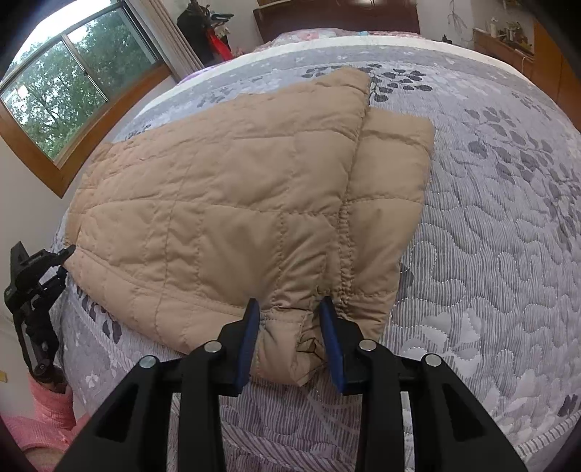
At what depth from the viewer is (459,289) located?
102mm

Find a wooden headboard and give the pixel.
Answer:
(337, 18)

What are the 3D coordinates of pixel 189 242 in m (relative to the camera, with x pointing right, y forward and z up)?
(-0.064, 0.129, 0.004)

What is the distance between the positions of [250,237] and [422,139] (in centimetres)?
13.0

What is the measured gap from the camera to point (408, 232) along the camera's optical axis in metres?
0.103

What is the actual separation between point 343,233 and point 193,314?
0.097 metres

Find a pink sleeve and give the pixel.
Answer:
(47,406)

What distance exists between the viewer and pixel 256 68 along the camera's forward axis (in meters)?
0.369

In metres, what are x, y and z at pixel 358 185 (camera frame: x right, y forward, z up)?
(0.037, 0.118, 0.035)

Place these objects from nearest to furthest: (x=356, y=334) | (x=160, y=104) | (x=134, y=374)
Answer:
1. (x=134, y=374)
2. (x=356, y=334)
3. (x=160, y=104)

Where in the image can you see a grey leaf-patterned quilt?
(508,236)

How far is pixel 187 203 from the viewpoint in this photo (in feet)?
0.448

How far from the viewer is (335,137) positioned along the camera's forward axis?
0.118 meters

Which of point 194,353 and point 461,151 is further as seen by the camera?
point 461,151

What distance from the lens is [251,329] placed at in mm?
92

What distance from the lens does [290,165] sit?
0.119 meters

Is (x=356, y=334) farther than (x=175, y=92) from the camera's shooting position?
No

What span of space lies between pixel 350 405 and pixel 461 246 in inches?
4.52

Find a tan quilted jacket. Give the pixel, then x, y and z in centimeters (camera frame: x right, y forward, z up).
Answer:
[236, 203], at (-3.1, 12.4, 2.6)

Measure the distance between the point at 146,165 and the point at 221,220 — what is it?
0.452ft

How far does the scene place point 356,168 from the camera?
12.4 centimetres
